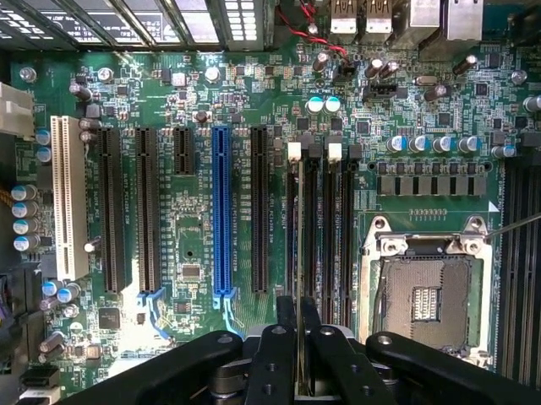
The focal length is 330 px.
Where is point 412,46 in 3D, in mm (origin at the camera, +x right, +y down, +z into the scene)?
(77, -86, 178)

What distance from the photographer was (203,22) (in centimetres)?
15.5

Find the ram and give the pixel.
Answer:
[299, 253]

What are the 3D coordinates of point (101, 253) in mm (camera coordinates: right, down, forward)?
(-90, 25, 178)

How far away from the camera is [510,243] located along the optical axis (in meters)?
0.18

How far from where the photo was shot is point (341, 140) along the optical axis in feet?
0.60

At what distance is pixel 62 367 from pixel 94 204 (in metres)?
0.10

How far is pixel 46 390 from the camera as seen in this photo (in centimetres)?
18.7

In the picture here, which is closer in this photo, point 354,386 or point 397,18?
point 354,386

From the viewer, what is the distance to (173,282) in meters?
0.19

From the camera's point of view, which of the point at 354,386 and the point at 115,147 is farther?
the point at 115,147

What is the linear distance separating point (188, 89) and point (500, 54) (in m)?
0.17

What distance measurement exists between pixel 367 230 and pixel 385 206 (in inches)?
0.68

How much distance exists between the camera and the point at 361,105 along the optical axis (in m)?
0.18

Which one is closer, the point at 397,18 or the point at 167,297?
the point at 397,18

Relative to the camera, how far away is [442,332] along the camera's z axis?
190 millimetres

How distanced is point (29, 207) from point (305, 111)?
0.522 feet

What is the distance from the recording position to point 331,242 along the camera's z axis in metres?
0.18

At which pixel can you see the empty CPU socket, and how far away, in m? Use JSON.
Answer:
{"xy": [427, 299], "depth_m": 0.189}

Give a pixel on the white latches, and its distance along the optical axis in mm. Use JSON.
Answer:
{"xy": [294, 152], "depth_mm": 166}
